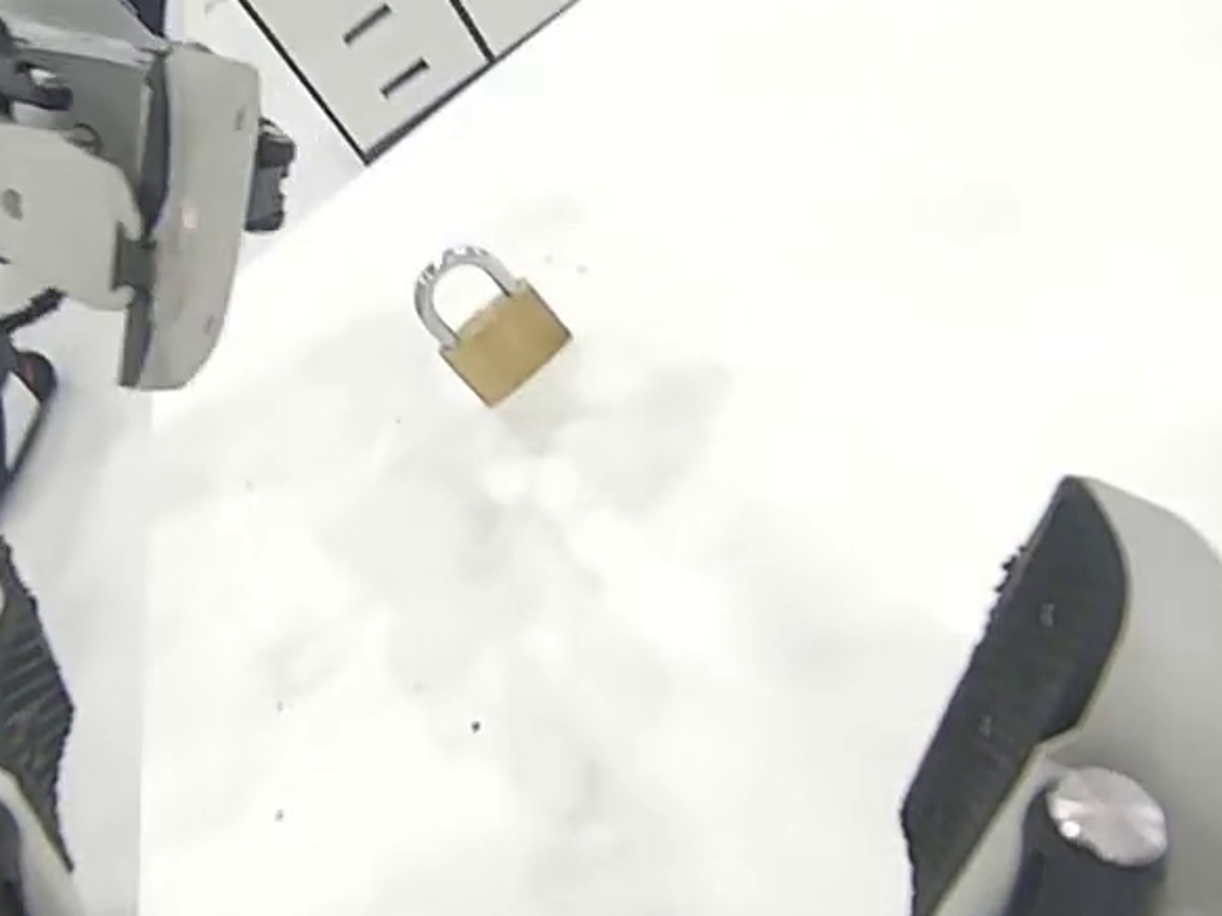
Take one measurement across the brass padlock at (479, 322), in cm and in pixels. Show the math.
True size ≈ 4.2 cm
Edges: (442, 354), (525, 283)
Size in the image = √((525 − 442)² + (354 − 283)²) = 109 px
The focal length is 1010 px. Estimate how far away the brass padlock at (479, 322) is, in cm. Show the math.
Depth = focal length × true size ÷ size in the image = 1010 × 4.2 ÷ 109 = 38.9 cm
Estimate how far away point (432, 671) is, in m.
0.345
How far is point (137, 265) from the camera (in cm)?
17.4
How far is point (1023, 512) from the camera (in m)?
0.254
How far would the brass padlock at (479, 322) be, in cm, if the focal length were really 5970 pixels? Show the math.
Depth = focal length × true size ÷ size in the image = 5970 × 4.2 ÷ 109 = 230.0 cm
